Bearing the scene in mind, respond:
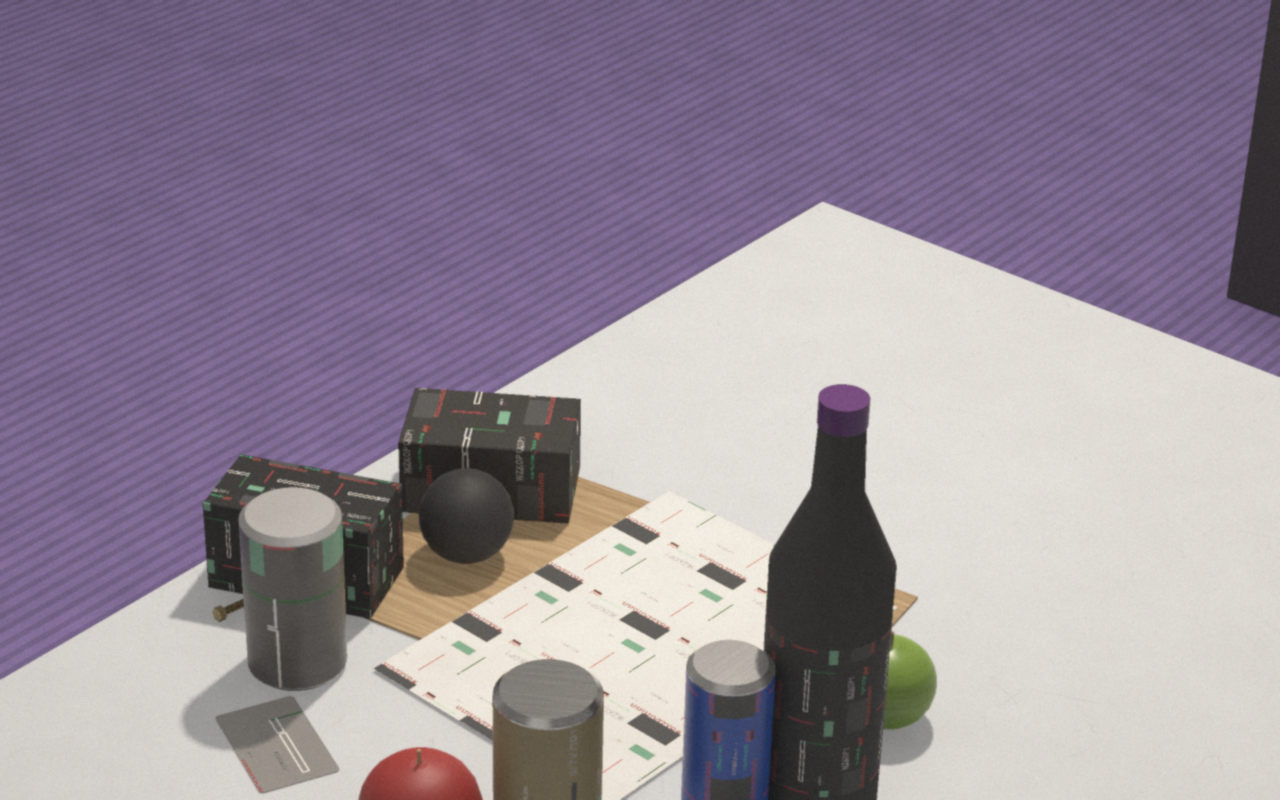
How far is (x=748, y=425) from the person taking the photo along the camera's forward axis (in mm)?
2151

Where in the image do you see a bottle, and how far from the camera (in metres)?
(831, 620), 1.646 metres

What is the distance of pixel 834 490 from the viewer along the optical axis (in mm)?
1626

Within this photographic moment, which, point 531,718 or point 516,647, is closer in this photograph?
point 531,718

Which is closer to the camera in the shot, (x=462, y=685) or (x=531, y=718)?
(x=531, y=718)

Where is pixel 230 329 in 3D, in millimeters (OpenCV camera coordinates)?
(-533, -92, 3674)

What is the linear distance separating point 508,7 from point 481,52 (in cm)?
18.0

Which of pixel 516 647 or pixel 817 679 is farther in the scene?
pixel 516 647

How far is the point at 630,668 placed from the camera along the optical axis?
1.882 metres

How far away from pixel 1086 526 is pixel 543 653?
423mm

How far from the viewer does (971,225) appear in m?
3.968

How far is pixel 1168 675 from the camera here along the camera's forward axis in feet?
6.213

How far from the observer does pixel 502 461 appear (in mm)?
2004

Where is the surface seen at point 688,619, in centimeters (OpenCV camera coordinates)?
(3.3, 15.0, 193.1)

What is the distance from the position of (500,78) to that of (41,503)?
1293 millimetres

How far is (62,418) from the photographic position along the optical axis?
348.0 cm

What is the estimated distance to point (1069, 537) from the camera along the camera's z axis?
2032 mm

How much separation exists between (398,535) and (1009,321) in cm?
60.2

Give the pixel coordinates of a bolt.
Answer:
[226, 610]
